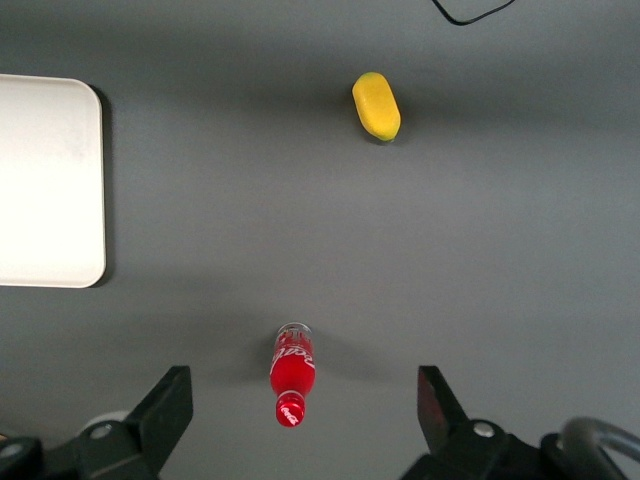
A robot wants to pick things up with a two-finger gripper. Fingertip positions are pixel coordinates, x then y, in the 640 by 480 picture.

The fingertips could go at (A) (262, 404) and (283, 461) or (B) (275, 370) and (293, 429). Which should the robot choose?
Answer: B

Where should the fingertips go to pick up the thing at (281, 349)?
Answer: [[266, 390], [316, 390]]

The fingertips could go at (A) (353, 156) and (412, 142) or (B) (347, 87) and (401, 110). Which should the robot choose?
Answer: B

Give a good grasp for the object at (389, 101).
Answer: [[349, 119], [397, 100]]

